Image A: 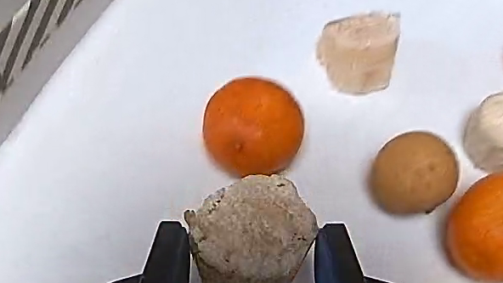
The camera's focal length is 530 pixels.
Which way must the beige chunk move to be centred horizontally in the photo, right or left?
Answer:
left
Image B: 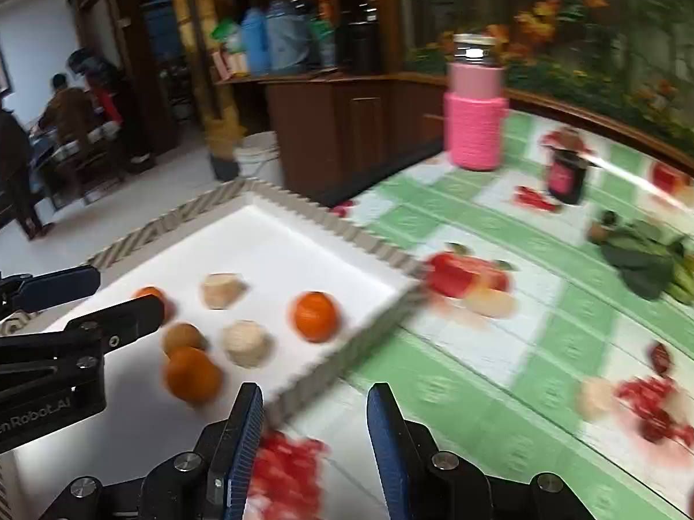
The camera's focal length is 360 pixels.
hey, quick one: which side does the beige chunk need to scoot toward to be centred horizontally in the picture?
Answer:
right
